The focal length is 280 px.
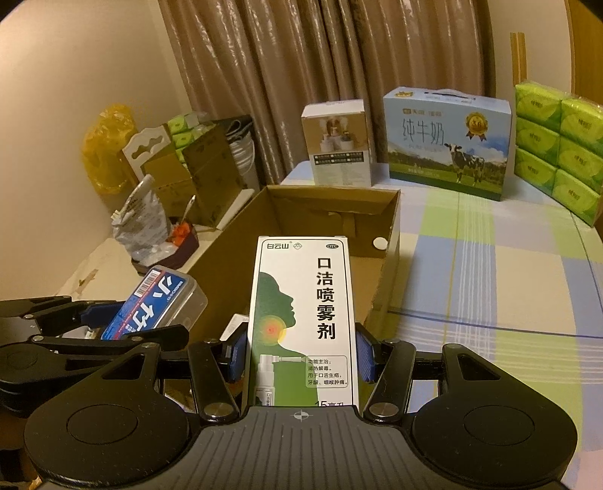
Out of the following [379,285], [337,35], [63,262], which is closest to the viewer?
[379,285]

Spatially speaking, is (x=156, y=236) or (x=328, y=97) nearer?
(x=156, y=236)

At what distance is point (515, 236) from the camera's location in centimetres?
41.2

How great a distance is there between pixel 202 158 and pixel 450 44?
131.5 centimetres

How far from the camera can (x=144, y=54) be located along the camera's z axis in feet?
4.047

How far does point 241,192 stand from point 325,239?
1424mm

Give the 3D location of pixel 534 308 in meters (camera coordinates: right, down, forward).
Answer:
(0.345, 0.071, 0.305)

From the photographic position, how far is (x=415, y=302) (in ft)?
1.236

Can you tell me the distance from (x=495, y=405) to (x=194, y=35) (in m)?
2.038

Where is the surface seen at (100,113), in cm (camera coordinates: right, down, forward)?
(-113.6, -83.5, 112.7)

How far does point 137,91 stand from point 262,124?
856 millimetres

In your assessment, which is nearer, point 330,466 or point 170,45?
point 330,466

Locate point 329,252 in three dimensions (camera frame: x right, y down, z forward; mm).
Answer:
(14, -4, 145)

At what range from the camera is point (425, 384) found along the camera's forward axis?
0.909 ft

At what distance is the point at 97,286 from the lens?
41.53 inches

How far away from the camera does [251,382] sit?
10.8 centimetres

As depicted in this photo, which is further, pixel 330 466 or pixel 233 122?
pixel 233 122

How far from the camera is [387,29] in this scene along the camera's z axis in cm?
96.9

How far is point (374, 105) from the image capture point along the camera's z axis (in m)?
1.276

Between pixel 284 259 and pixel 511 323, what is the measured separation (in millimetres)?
352

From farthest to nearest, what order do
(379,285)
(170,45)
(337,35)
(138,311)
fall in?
1. (170,45)
2. (337,35)
3. (379,285)
4. (138,311)

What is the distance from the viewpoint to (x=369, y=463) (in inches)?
1.64

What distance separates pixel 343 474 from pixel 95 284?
142.4 cm
